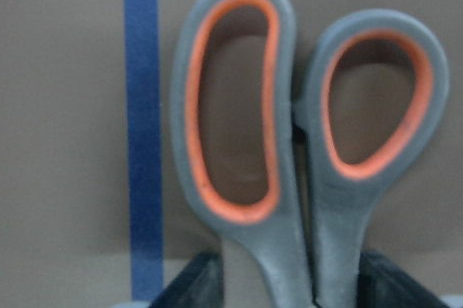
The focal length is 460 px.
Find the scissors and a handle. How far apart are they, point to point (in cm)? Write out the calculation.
Scissors: at (313, 298), depth ≈ 13.4 cm
Handle: at (346, 190), depth ≈ 13.4 cm
Gap across the image ≈ 3.3 cm
Depth gap = 13.4 - 13.4 = 0.0 cm
Distance = √(gap across the image² + depth gap²) = √(3.3² + 0.0²) = 3.3 cm
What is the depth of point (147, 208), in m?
0.144
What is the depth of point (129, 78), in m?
0.140
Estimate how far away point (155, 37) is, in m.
0.139
